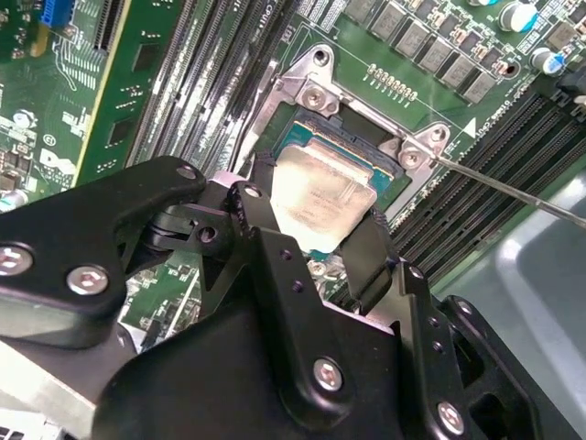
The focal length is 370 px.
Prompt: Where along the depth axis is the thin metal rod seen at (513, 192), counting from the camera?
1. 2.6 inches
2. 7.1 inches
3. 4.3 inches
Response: 3.

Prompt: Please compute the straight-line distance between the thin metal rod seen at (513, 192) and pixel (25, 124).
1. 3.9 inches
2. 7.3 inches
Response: 2.

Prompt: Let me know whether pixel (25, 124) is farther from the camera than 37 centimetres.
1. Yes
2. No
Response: 2.

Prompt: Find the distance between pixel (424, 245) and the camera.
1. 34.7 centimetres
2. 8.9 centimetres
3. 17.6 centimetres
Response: 3.

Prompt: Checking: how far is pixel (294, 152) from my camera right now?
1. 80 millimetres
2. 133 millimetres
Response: 2.

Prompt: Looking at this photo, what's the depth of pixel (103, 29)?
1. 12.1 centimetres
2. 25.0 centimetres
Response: 1.

